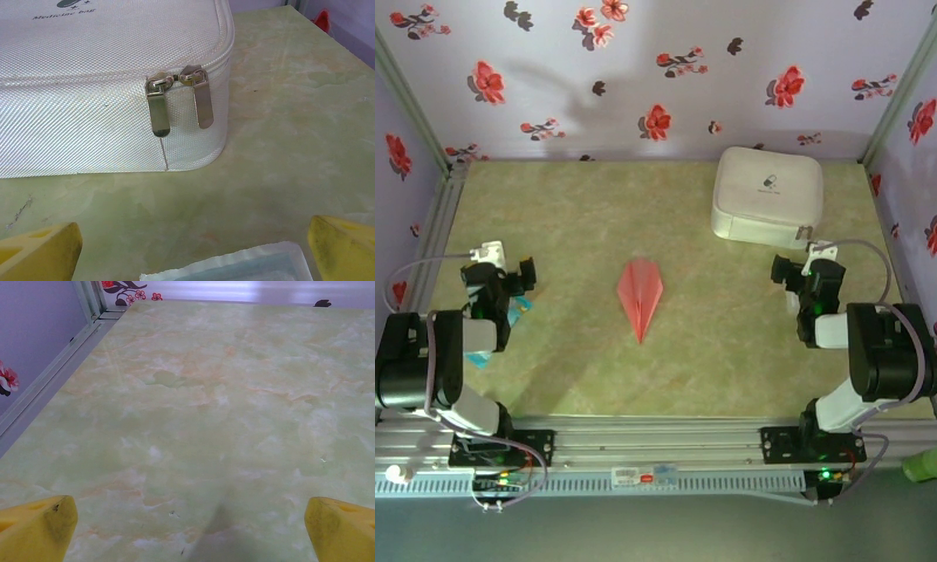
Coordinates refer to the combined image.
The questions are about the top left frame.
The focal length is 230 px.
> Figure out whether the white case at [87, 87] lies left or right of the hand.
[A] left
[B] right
[A]
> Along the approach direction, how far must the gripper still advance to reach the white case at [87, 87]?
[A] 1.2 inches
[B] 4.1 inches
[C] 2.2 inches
[C]
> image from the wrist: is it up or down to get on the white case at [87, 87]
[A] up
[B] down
[A]
